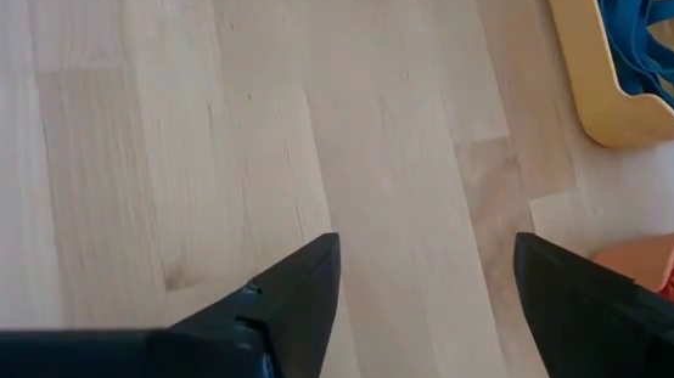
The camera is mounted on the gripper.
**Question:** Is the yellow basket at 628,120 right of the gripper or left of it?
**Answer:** Right, as far as I can tell.

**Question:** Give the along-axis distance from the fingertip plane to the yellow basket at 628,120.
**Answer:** 164 mm along the approach axis.

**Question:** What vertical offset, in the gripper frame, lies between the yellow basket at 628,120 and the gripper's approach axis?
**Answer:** Around 7 mm up, I think.

